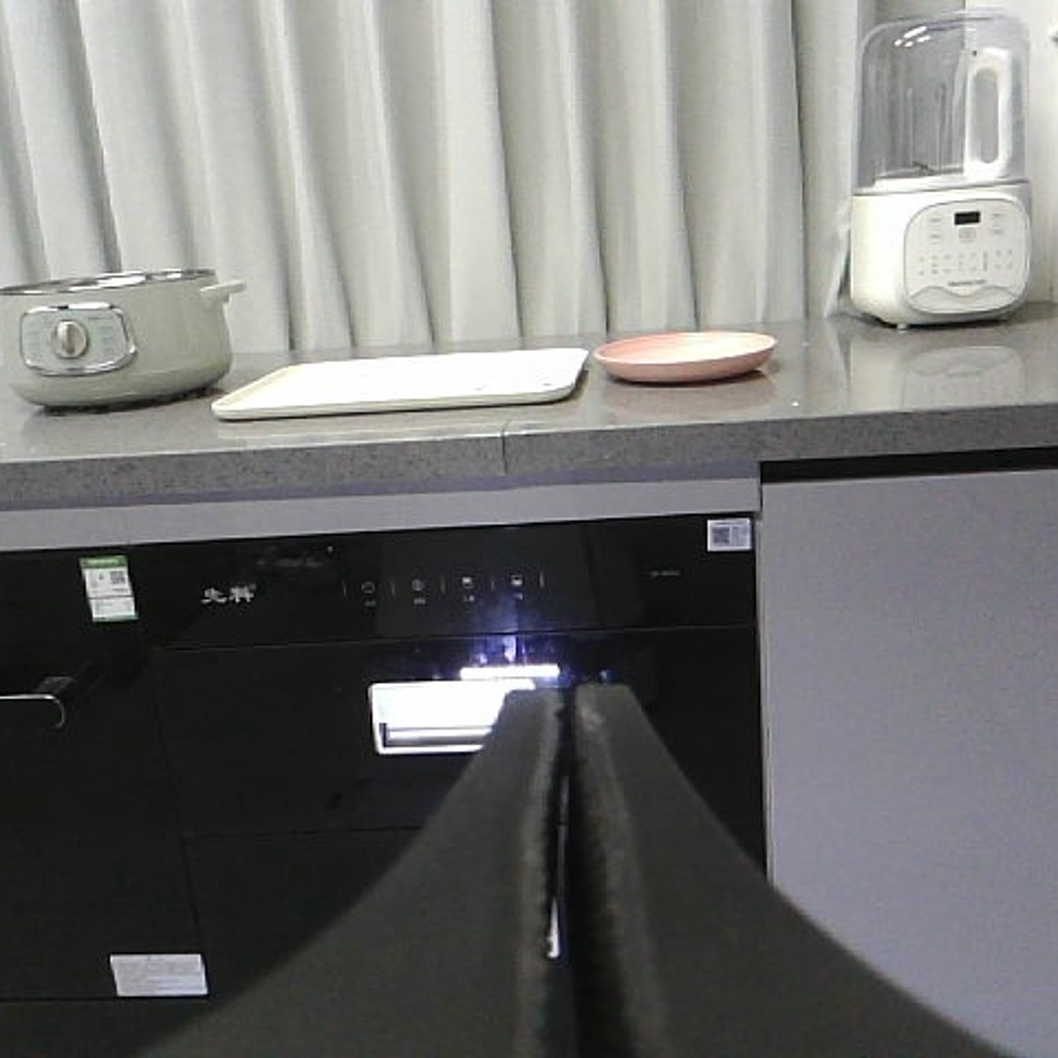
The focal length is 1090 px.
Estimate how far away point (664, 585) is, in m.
1.019
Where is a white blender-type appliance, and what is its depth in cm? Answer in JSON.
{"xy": [940, 208], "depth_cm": 130.1}
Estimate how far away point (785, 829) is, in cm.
108.3
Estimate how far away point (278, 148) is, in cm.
155.4
